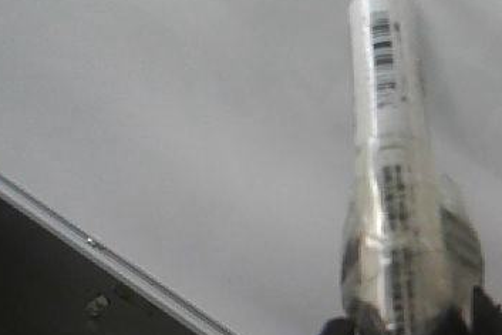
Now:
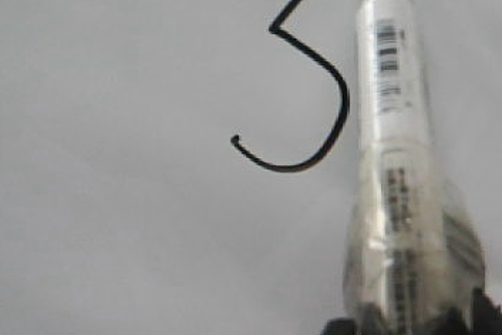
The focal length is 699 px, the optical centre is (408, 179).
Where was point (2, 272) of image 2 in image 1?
[64, 80]
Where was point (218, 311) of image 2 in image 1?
[306, 122]
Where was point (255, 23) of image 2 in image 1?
out of view
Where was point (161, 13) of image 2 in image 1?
out of view
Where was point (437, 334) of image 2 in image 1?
on the gripper
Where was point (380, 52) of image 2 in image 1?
moved
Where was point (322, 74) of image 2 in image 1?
out of view
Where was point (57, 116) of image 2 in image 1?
out of view
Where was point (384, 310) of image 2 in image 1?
moved
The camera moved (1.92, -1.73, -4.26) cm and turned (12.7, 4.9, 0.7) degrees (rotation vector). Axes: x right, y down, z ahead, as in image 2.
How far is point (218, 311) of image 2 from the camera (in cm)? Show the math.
In image 1: (306, 122)
Lens distortion: small
Corrected for the turn = (306, 122) rotated by (-12.7, -4.9, -0.7) degrees = (243, 280)
Parallax in y = 280 − 311 = -31 px
Pixels from centre = 280 − 179 = 101 px
Depth = (focal length × move down − pixels from centre × move ahead) ÷ parallax = (699 × (-1.73) − 101 × (-4.26)) ÷ (-31) = (-1209.27 − (-430.26)) ÷ (-31) = -779.01 ÷ (-31) = 25.1 cm
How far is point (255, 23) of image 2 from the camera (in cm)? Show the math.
In image 1: out of view, so can't triangulate
Depth ≈ 20.3 cm
